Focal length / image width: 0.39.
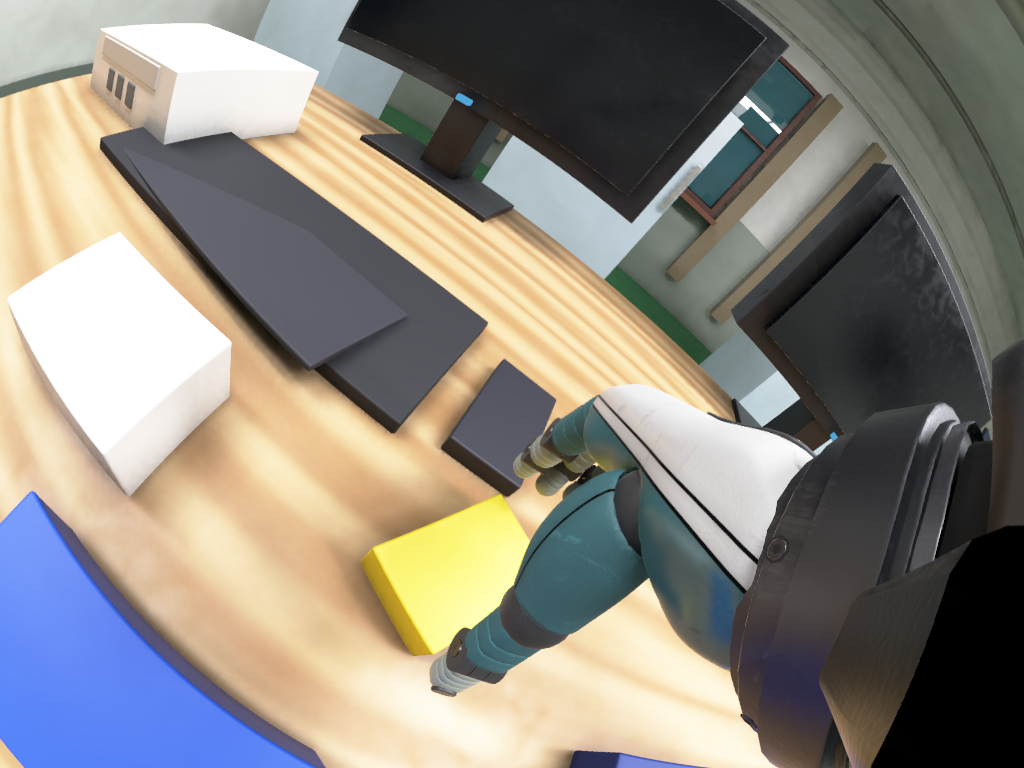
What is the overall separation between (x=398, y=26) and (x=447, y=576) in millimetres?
689

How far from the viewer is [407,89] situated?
10.523ft

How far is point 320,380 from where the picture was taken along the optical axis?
0.808 ft

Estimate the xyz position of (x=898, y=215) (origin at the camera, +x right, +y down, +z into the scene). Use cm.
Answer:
(54.0, -23.5, 33.1)

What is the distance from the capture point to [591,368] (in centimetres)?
45.9

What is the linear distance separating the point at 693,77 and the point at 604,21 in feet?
0.441

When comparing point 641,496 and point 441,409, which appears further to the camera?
point 441,409

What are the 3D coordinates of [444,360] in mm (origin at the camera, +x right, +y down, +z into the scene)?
(-52, -18, 305)

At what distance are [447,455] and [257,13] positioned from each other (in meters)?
4.627

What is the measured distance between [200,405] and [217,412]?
22mm

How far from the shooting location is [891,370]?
1.445ft

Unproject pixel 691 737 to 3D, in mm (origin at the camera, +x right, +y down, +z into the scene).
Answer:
(144, 284, 206)

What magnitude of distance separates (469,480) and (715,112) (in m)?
0.531

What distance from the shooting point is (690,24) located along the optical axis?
1.036 feet

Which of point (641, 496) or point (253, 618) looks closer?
point (641, 496)

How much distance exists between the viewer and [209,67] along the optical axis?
0.238 m

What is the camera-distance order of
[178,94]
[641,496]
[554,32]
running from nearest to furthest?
1. [641,496]
2. [178,94]
3. [554,32]

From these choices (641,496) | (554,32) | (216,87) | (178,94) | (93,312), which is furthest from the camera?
(554,32)

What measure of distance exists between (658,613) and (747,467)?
293 mm

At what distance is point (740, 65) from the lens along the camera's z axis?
32.5 cm

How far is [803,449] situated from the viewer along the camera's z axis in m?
0.065

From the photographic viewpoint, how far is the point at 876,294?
0.401 meters
